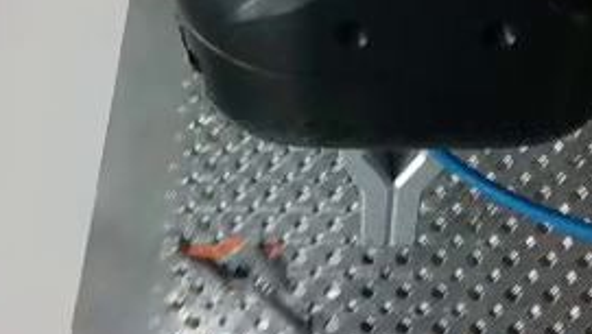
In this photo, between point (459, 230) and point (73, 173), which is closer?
point (459, 230)

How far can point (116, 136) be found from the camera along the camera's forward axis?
440 millimetres

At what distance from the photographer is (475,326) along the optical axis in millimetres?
356

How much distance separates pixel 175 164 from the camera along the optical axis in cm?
42.6

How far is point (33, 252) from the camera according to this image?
0.426 meters

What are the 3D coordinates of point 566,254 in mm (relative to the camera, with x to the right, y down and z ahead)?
(150, 48, 359)

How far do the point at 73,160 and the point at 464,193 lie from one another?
25.3cm

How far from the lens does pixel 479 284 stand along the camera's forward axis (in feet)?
1.184

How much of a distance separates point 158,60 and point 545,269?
11.13 inches

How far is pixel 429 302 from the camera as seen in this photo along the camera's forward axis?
363 mm

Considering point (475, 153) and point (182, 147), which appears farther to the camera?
point (182, 147)

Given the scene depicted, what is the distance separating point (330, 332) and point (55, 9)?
1.038 ft

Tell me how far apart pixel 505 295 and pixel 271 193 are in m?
0.149

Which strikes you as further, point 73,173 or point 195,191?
point 73,173

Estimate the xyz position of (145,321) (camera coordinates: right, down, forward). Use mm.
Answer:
(-87, 90, 387)

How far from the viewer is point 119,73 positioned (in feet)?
1.507

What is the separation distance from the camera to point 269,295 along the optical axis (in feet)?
1.246
